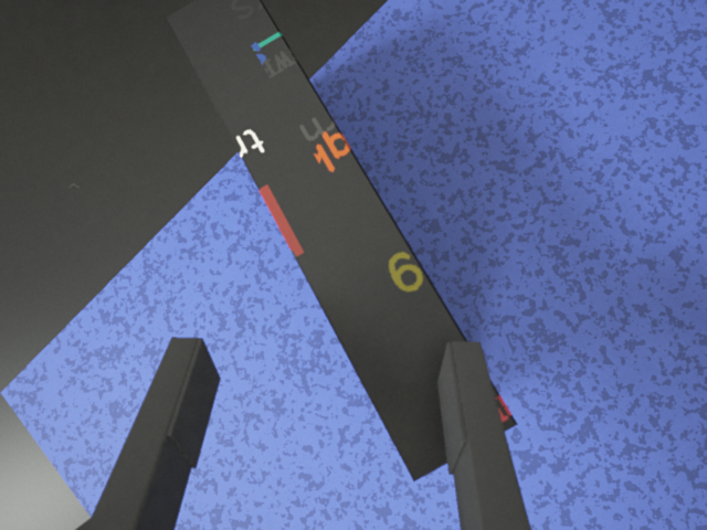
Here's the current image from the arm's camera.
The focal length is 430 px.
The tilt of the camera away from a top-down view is 13°.
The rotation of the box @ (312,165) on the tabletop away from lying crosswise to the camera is 61°.
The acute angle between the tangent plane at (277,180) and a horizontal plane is 0°.
